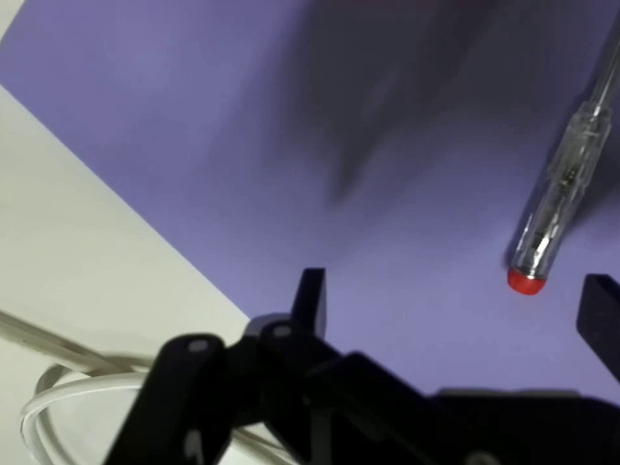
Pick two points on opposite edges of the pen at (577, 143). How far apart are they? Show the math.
True size ≈ 1.7 cm
Edge pixels: (557, 135), (601, 154)
Size in pixels = √((601 - 557)² + (154 - 135)²) = 48 px
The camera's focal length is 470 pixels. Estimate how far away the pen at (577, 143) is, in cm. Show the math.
Depth = focal length × true size / size in pixels = 470 × 1.7 / 48 = 16.6 cm
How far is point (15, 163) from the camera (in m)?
0.222
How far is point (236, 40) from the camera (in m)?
0.184
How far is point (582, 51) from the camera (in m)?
0.169
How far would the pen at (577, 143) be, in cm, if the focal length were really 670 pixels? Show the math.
Depth = focal length × true size / size in pixels = 670 × 1.7 / 48 = 23.7 cm
